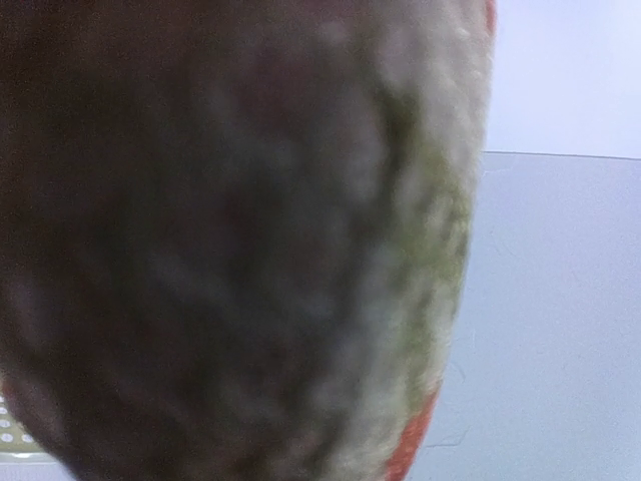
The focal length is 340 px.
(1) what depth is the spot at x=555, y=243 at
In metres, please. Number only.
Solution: 0.54
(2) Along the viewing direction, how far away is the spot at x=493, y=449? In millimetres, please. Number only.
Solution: 502
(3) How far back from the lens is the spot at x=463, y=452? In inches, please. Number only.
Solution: 21
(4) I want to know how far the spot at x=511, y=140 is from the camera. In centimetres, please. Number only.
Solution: 59
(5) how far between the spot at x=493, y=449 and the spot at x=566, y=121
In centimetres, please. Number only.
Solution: 62
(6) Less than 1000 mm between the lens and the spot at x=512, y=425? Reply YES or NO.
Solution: YES
